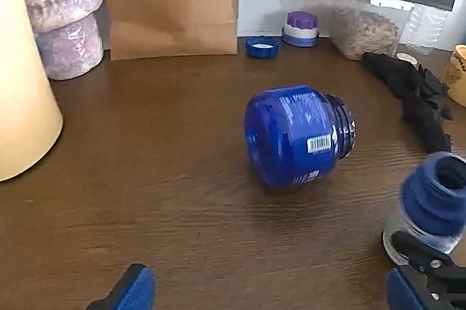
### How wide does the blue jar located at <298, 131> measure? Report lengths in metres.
That'd be about 0.092 m.

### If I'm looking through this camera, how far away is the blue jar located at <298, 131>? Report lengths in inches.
9.2 in or so.

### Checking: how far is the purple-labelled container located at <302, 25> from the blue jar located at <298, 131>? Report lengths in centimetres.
Close to 31.0 cm.

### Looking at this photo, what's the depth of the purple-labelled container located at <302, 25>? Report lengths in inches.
Around 18.0 in.

